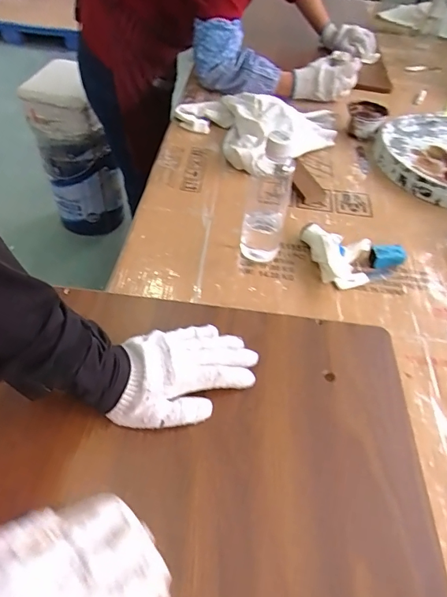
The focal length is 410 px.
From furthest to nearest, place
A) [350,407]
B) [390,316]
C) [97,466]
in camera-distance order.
[390,316], [350,407], [97,466]

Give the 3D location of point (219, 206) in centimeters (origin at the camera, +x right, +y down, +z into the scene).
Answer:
(-0.7, -15.3, 68.6)

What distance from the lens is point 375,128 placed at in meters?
0.79

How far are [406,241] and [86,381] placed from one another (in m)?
0.51

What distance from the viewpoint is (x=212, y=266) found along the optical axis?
59.2 centimetres

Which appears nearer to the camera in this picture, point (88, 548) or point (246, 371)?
point (88, 548)

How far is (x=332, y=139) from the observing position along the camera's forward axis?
813 millimetres

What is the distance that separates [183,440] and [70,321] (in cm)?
16.2

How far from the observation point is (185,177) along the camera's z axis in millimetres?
721

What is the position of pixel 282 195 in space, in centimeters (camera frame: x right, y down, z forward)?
(9.8, -16.9, 68.3)

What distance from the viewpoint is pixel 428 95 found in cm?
91.9

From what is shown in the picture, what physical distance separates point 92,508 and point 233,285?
31.8cm

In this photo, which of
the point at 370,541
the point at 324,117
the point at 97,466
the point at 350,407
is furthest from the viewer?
the point at 324,117

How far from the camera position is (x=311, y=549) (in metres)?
0.35

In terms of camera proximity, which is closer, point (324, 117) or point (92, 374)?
point (92, 374)

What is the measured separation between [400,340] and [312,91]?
0.62 metres

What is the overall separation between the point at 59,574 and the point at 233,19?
3.005 ft

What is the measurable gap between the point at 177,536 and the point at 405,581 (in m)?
0.19

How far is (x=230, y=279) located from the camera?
576 mm

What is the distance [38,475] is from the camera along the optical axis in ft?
1.28

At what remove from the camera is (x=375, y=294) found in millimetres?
574

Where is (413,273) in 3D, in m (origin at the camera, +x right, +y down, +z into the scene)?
(0.275, -0.036, 0.599)
